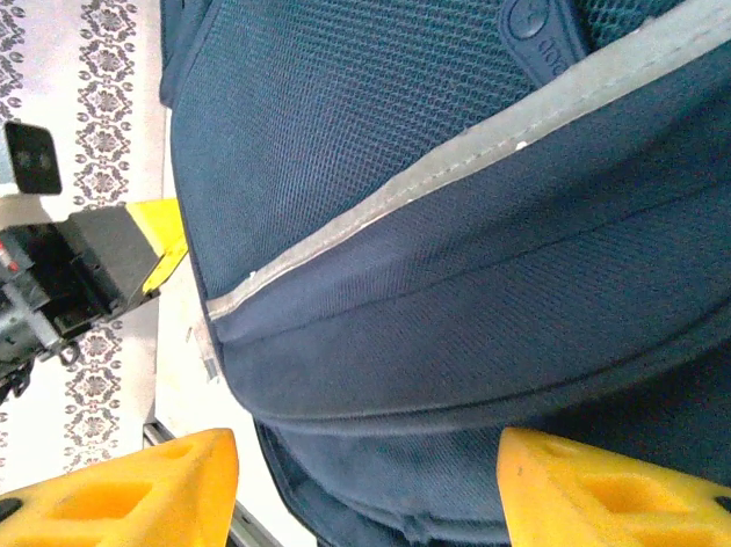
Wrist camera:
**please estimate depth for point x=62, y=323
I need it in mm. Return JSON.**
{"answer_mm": 251}

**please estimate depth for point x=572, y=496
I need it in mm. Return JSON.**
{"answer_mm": 64}

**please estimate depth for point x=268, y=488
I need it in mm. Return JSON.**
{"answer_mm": 359}

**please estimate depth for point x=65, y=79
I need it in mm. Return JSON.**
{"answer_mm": 635}

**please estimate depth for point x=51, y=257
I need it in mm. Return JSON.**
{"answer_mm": 255}

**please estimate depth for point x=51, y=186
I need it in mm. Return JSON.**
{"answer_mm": 285}

